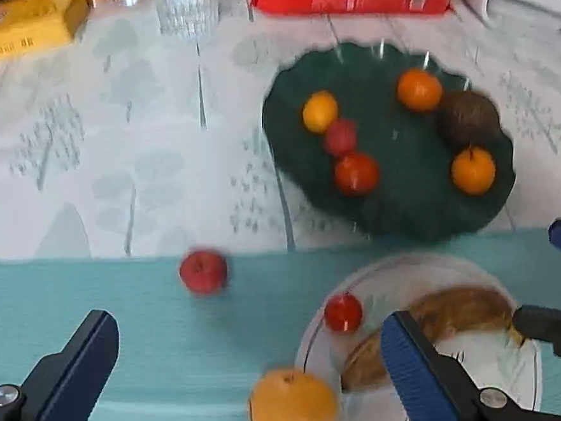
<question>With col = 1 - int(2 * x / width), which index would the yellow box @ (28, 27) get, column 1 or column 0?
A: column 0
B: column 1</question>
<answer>B</answer>
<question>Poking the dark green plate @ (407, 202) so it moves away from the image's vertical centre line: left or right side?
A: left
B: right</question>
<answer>A</answer>
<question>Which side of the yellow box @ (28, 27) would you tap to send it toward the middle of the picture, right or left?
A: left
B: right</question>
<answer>A</answer>
